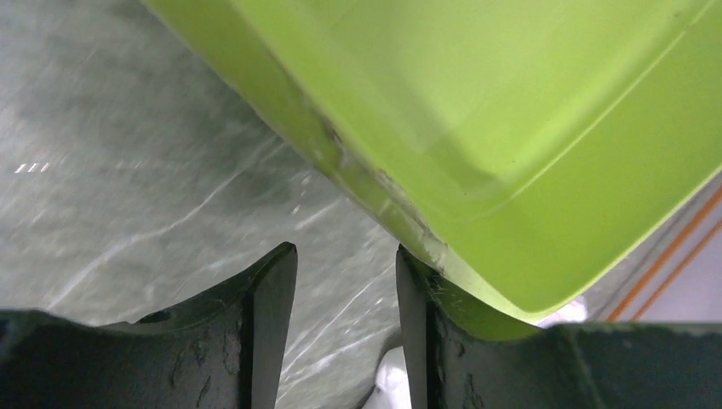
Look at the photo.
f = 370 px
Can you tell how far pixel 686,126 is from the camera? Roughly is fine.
Looks like 8in.
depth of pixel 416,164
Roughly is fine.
About 7in from the camera.
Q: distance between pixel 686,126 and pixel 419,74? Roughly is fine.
About 6in, straight-line.
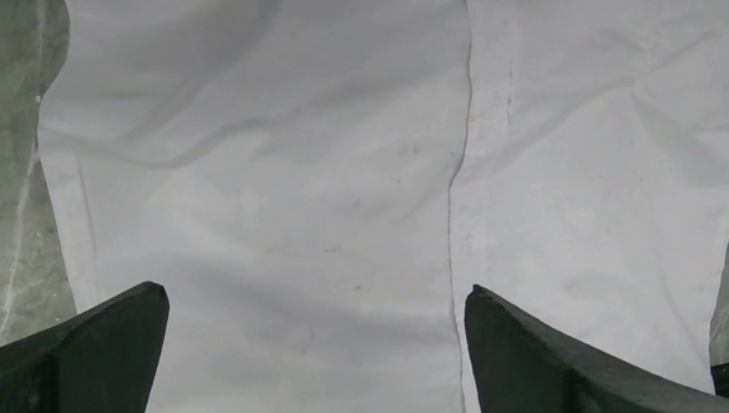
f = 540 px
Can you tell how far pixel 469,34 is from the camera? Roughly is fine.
Looks like 11in.
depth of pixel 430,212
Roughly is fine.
About 12in from the camera.
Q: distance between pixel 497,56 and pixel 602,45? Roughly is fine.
About 3in, straight-line.
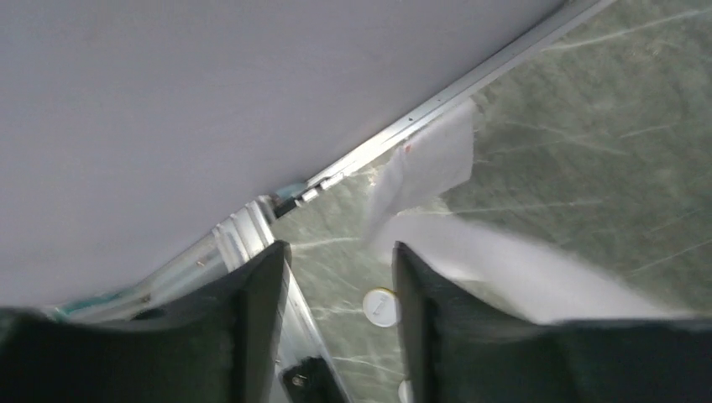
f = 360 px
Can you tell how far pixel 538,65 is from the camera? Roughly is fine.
Looks like 12in.
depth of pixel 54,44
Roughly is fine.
About 5in from the camera.
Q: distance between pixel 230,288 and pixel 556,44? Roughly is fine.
About 12in, straight-line.
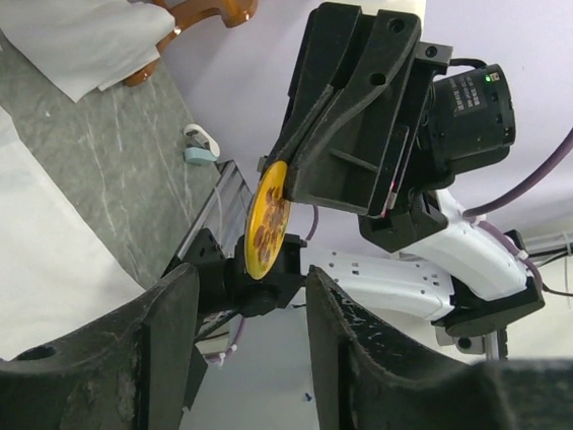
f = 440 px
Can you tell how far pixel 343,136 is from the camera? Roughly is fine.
Looks like 8in.
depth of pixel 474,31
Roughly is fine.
About 24in from the camera.
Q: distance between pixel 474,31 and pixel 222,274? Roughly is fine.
About 19in, straight-line.
